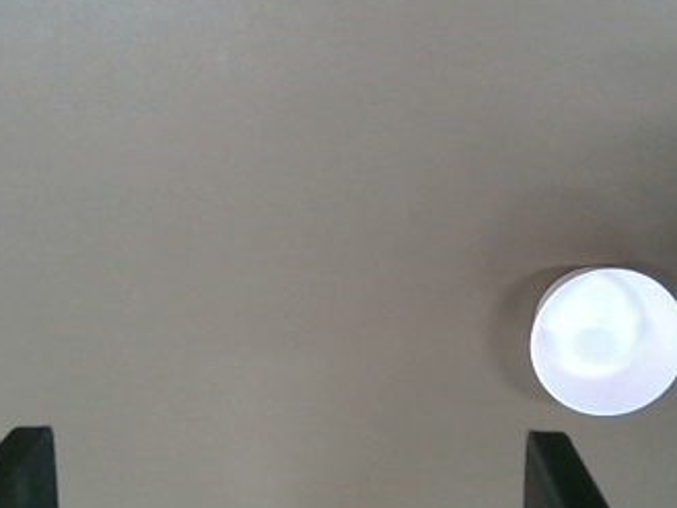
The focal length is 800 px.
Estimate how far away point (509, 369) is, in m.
0.66
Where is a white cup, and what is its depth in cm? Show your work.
Position in the image: (608, 340)
Edge pixels: (609, 268), (609, 416)
Apparent span = 416 − 268 = 148 px
Real span ≈ 12.1 cm
Depth = focal length × real span ÷ apparent span = 800 × 12.1 ÷ 148 = 65.4 cm
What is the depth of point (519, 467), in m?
0.68
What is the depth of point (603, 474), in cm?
67.3
